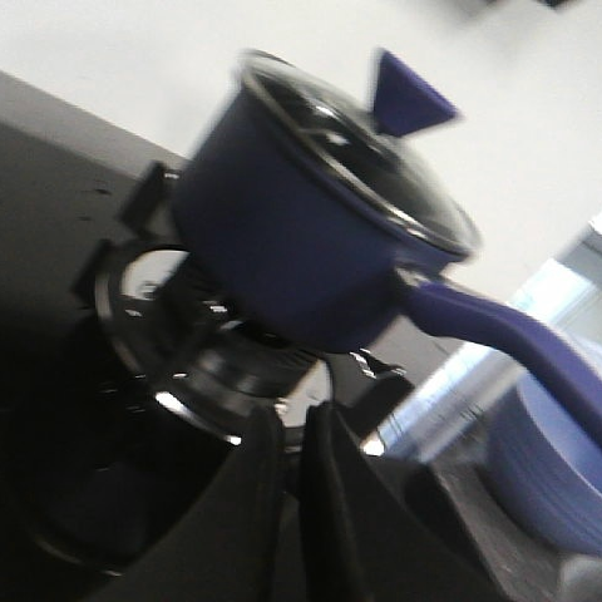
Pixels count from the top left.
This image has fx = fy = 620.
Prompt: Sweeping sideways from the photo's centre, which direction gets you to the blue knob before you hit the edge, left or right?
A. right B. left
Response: A

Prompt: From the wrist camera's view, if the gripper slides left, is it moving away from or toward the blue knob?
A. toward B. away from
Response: B

